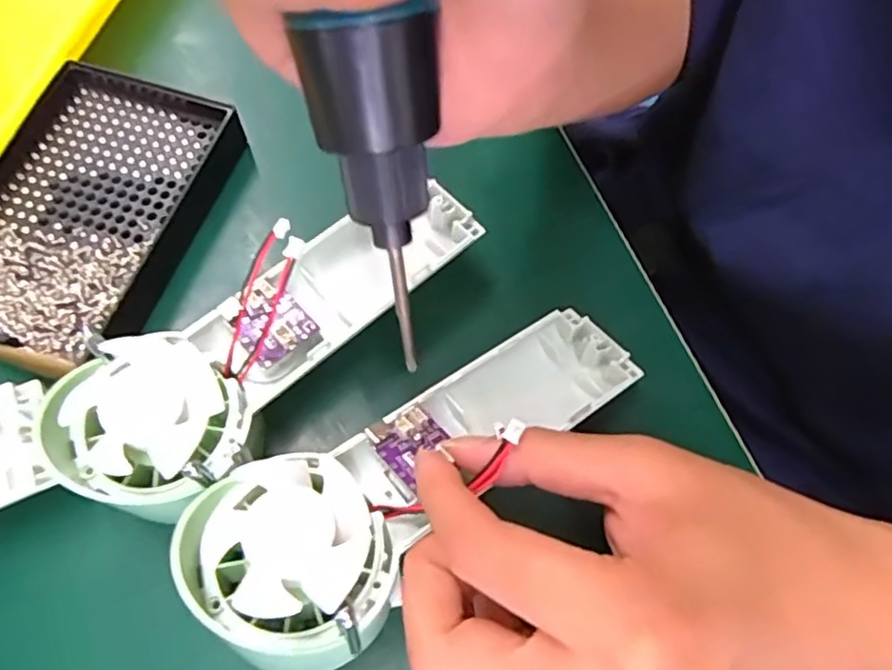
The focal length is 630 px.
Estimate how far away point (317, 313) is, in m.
0.22
